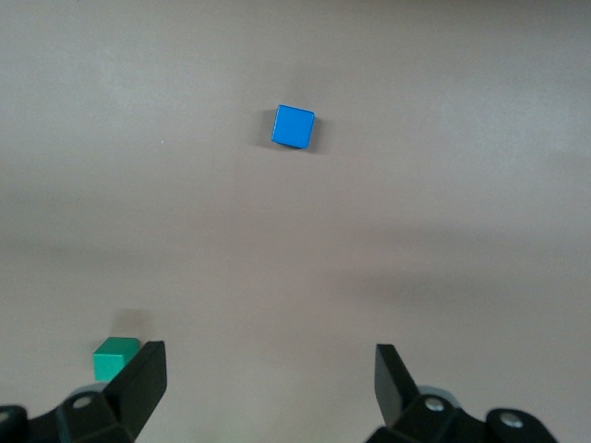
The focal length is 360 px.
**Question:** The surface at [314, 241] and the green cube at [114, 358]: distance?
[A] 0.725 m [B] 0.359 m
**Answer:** B

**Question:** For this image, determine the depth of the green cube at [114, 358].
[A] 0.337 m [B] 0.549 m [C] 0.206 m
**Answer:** B

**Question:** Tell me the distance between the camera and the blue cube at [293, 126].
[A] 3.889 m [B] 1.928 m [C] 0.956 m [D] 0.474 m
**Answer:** D

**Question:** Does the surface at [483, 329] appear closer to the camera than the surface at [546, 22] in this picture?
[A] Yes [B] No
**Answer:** B

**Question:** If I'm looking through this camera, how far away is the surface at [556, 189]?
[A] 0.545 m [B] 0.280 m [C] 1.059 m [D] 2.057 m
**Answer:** A

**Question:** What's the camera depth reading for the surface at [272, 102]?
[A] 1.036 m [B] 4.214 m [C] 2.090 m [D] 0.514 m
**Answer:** D

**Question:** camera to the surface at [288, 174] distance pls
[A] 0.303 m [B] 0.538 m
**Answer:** B

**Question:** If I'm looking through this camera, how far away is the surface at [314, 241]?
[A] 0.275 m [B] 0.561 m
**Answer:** B

